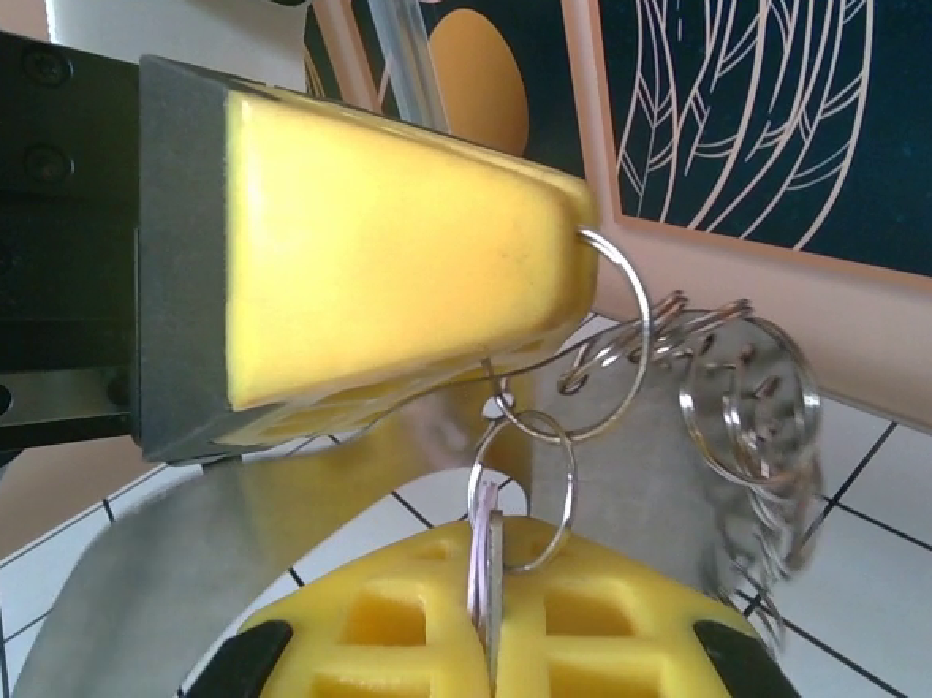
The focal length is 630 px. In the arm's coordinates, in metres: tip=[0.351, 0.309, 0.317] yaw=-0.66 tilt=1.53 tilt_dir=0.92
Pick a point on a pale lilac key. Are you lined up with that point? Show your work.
Pale lilac key: pixel (480, 548)
Where the gripper would land if lowered vertically: (489, 555)
Offset right in the image ≈ 0.001 m
Offset up in the image ≈ -0.013 m
Image right, in the arm's axes = (cos(yaw), sin(yaw)) = (cos(-0.66), sin(-0.66)) = (0.790, -0.613)
Image up, in the arm's axes = (-sin(yaw), cos(yaw)) = (0.613, 0.790)
Move = offset right × image right + offset up × image up = 0.001 × (0.790, -0.613) + (-0.013) × (0.613, 0.790) = (-0.007, -0.011) m
New position = tip + move = (0.351, 0.309) + (-0.007, -0.011) = (0.344, 0.298) m
Distance to move = √((-0.007)² + (-0.011)²) = 0.013 m
Lined up (within 0.02 m)? 0.013 < 0.02, so yes
